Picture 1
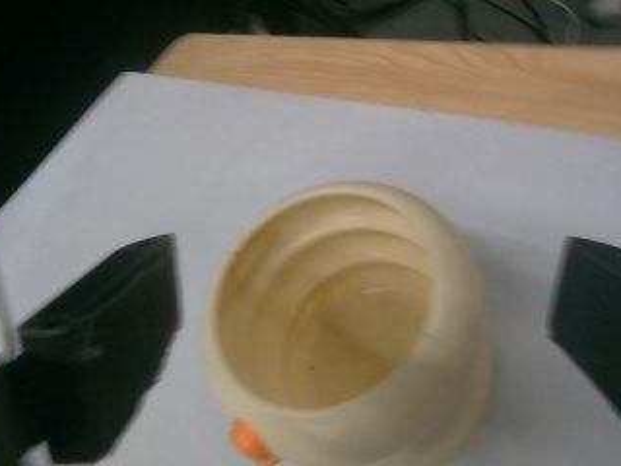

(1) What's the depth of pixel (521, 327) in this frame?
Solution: Approx. 0.203 metres
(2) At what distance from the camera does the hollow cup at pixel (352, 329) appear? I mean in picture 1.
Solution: Approx. 0.228 metres
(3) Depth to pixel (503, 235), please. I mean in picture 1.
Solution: Approx. 0.230 metres
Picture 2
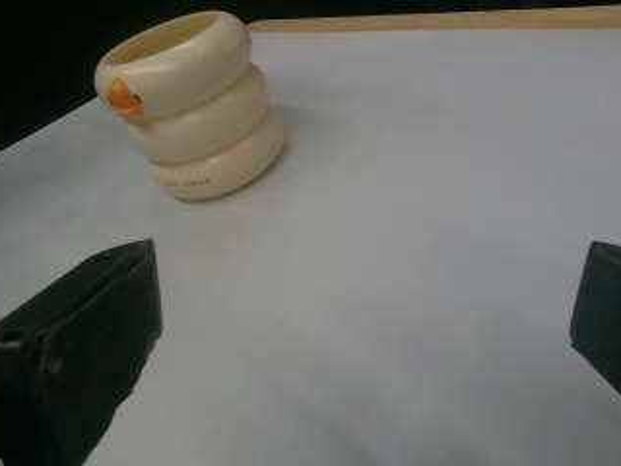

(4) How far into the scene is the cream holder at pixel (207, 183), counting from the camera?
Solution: Approx. 0.281 metres
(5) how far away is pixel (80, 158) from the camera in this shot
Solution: Approx. 0.427 metres
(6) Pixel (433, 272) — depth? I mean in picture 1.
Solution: Approx. 0.129 metres
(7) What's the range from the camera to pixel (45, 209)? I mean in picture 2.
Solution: Approx. 0.367 metres
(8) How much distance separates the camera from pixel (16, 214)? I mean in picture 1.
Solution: Approx. 0.441 metres
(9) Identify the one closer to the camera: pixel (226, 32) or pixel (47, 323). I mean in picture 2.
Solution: Pixel (47, 323)
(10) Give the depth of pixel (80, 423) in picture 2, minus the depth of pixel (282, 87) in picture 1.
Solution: -0.352 metres
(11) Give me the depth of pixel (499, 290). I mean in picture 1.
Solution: Approx. 0.216 metres
